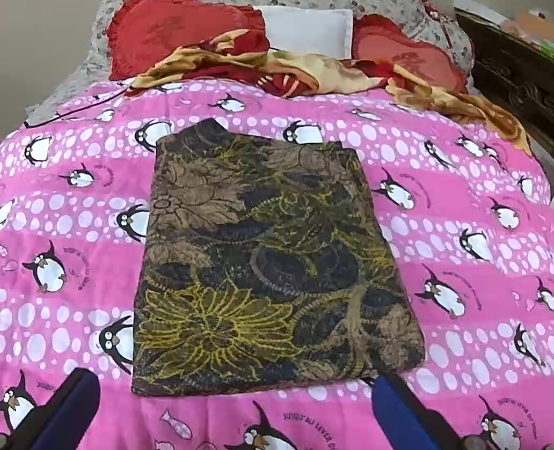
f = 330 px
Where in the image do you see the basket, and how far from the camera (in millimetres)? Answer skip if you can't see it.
skip

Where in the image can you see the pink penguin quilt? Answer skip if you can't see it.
x=490, y=287

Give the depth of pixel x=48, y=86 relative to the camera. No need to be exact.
Around 1092 mm.

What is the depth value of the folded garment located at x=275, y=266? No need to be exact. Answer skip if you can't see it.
Around 255 mm.

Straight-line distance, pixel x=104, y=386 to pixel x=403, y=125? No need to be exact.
Around 462 mm.

